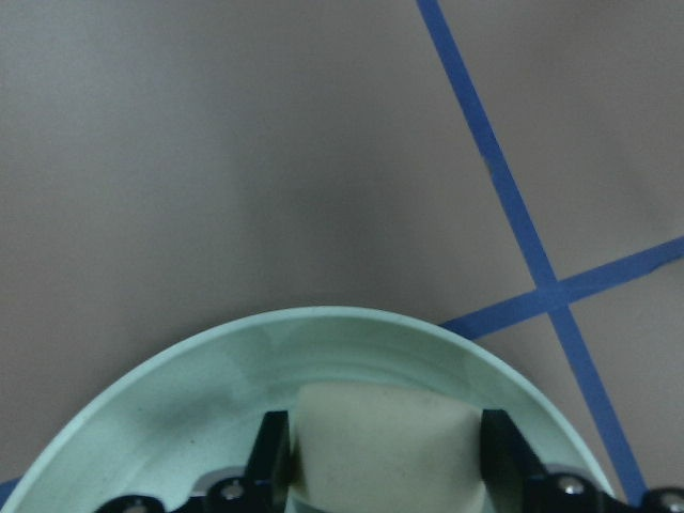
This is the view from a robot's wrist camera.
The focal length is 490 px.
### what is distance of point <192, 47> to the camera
Close to 19.9 cm.

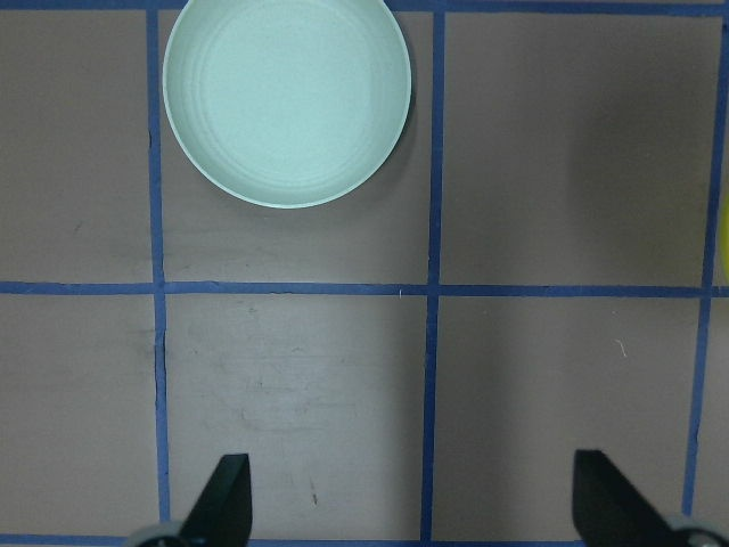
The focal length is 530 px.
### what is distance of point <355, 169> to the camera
Close to 44.5 cm.

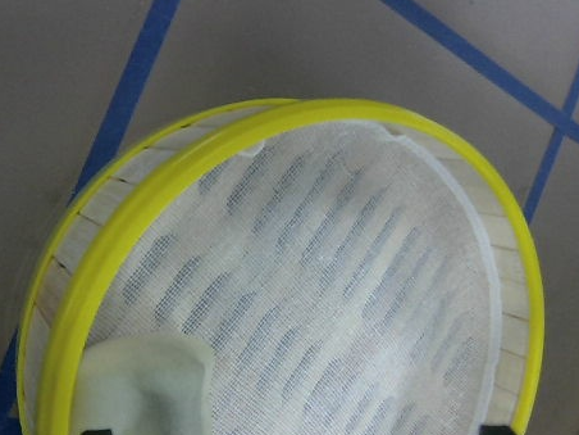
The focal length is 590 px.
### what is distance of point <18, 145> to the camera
Close to 21.4 cm.

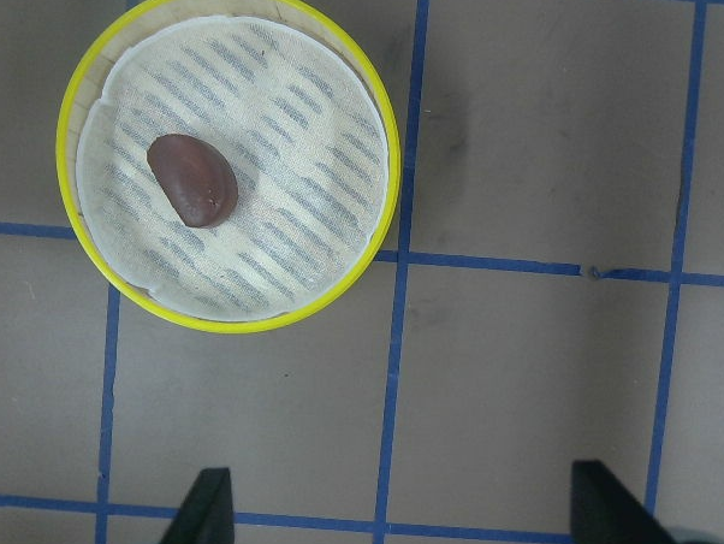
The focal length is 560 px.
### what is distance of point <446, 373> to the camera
Close to 48.3 cm.

